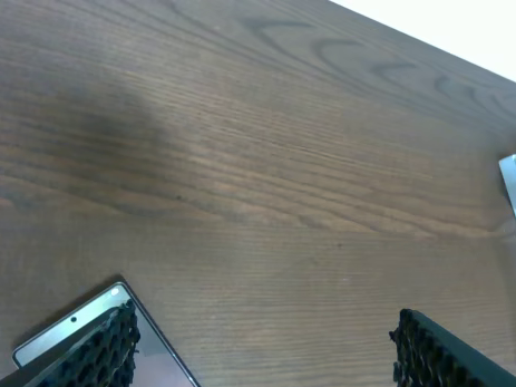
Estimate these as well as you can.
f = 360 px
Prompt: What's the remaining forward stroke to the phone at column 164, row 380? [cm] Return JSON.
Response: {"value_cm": 10.8}

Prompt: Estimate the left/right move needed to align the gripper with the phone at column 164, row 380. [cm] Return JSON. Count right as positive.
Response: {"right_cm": -8.0}

